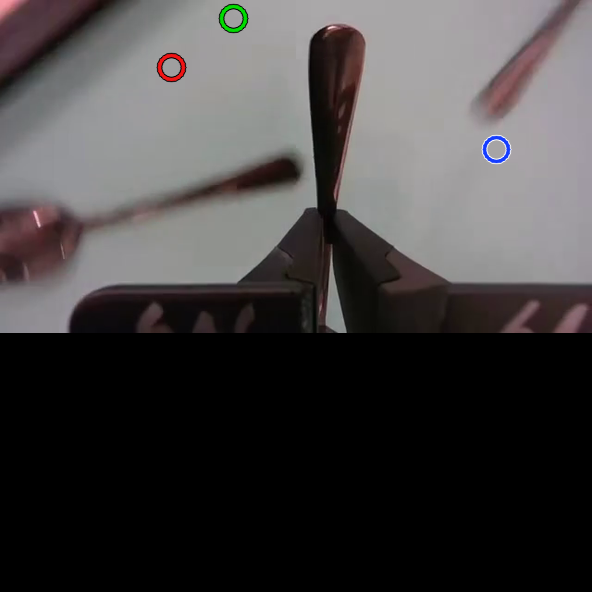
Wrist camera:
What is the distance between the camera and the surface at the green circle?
roughly 5.8 in
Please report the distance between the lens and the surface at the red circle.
roughly 5.8 in
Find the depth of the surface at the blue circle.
roughly 6.4 in
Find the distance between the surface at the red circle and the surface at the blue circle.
roughly 6.9 in
